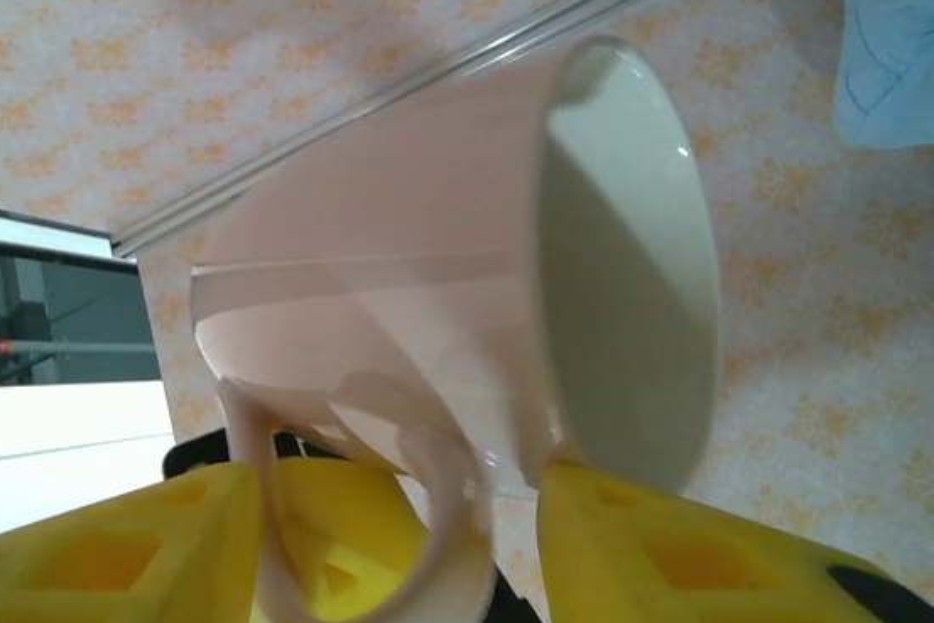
In this wrist-cam shot, should you move up or down to point straight at the handle near (433, 615)?
A) down B) up
A
How far forward, along the gripper's axis, is the mouth-up cream mug near (467, 294) from the tips of the jaws?
1.1 centimetres
How much do the fingers need to go left or right to get in line with the handle near (433, 615)?
right 0.5 centimetres
Should the gripper go up or down in the onboard camera view so it's aimed squarely at the mouth-up cream mug near (467, 294)?
A) up B) down
A
Depth estimate for the handle near (433, 615), please.
A) 15.5 centimetres B) 10.3 centimetres C) 6.9 centimetres
B
how far left or right do the fingers have to go to be in line with the mouth-up cream mug near (467, 294)
right 0.9 centimetres
